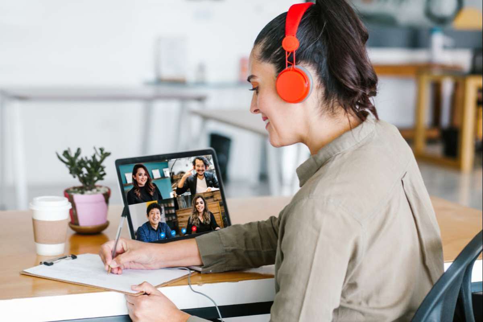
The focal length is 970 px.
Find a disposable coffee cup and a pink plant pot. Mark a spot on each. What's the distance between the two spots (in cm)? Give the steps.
Disposable coffee cup: pixel (50, 224), depth ≈ 173.3 cm
Pink plant pot: pixel (88, 210), depth ≈ 185.5 cm
Difference across the image ≈ 5.3 cm
Depth difference = 185.5 − 173.3 = 12.2 cm
Straight-line distance = √(difference across the image² + depth difference²) = √(5.3² + 12.2²) = 13.3 cm
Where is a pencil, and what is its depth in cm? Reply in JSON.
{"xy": [118, 235], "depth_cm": 163.3}
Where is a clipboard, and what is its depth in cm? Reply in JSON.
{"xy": [100, 276], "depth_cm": 161.5}
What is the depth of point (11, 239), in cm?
182.5
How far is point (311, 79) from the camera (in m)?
1.486
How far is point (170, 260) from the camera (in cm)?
167.8
